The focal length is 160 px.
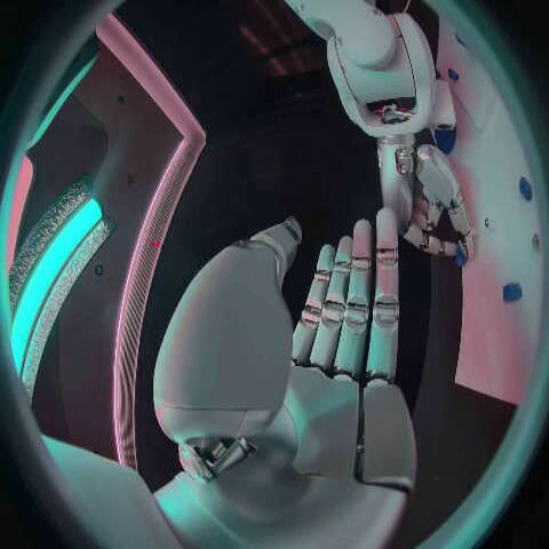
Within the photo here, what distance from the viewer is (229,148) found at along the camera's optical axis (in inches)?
43.32

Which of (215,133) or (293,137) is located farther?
(215,133)

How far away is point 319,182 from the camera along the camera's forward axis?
731 millimetres

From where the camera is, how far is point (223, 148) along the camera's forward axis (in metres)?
1.14

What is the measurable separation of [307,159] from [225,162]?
0.65 meters

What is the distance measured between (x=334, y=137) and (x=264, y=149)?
46.9 centimetres

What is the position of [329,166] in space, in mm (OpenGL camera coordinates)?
(289, 467, -732)

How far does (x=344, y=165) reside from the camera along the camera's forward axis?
0.70 m

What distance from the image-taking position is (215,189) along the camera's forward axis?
1009 millimetres

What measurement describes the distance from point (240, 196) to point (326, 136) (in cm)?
62.1

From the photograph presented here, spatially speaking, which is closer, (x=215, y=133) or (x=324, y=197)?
(x=324, y=197)

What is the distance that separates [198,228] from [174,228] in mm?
340

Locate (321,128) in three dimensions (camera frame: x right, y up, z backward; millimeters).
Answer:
(297, 762, -816)

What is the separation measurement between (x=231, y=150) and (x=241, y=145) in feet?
0.33

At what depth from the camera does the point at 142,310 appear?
965 millimetres

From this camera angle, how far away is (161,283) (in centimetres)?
99.1

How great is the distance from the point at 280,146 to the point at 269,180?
0.24 metres

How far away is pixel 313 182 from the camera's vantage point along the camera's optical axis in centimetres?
74.2

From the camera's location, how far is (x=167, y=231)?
1128 mm

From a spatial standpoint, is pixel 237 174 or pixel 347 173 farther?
pixel 237 174

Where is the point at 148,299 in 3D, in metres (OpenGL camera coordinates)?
(-1.082, -0.171, -1.025)
